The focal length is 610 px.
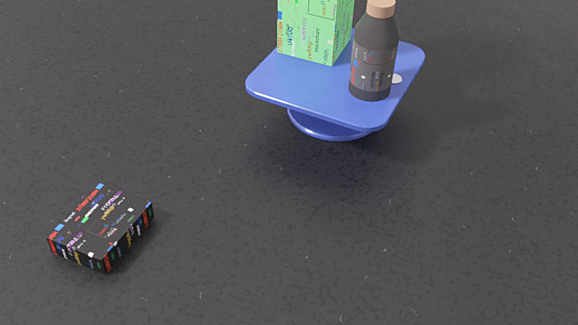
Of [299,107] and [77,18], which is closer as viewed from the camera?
[299,107]

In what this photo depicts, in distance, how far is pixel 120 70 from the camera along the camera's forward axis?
2.895 feet

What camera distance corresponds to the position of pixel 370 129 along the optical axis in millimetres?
692

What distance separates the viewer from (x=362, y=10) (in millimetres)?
1030

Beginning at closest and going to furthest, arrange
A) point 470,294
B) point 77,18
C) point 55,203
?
1. point 470,294
2. point 55,203
3. point 77,18

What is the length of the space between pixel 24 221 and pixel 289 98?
0.324 metres

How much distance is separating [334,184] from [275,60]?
0.598ft

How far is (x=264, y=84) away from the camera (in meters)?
0.745

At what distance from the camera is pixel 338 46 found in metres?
0.781

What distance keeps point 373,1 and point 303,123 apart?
19.2 cm

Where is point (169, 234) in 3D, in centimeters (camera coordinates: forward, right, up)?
(65.8, -12.8, -7.7)

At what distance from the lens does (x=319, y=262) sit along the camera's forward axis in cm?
63.6

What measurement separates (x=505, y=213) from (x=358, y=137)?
20.0cm

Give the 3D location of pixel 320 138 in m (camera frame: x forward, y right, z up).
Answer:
(0.779, 0.040, 0.030)

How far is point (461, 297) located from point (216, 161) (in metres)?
0.324

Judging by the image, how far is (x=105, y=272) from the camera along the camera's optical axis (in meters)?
0.615

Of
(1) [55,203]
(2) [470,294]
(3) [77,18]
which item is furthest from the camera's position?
(3) [77,18]

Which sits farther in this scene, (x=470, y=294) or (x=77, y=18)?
(x=77, y=18)

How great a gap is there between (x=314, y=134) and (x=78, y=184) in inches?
11.39

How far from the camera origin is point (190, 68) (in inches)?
35.08

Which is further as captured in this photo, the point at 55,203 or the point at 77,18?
the point at 77,18

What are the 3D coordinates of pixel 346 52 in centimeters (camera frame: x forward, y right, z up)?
(80.2, 7.5, 14.3)

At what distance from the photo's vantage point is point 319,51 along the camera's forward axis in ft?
2.528
